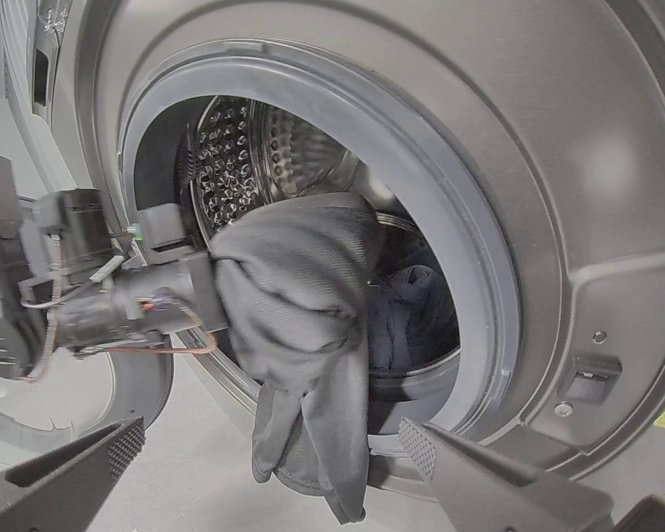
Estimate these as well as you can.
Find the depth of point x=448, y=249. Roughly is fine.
9 centimeters

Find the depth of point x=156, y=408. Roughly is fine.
33 centimeters

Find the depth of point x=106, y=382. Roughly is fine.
28 centimeters

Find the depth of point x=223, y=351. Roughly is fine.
32 centimeters

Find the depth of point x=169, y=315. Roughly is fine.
16 centimeters

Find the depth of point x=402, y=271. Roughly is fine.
46 centimeters

